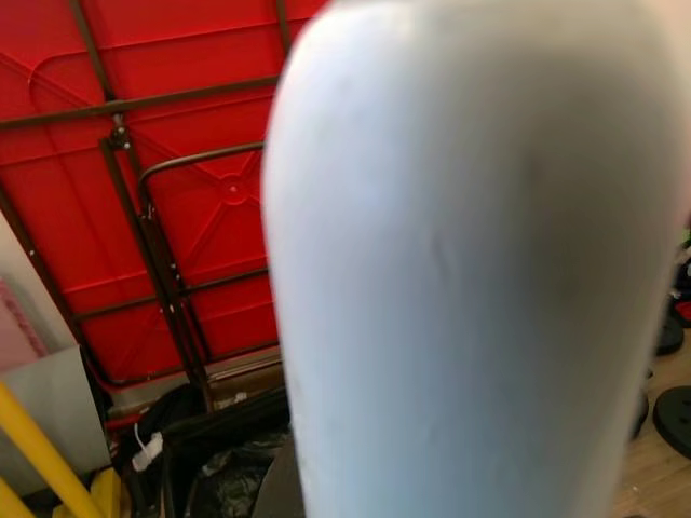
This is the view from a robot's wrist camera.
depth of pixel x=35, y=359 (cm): 92.9
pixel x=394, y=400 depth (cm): 5.2
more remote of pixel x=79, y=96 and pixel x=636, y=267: pixel x=79, y=96
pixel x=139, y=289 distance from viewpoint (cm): 93.6
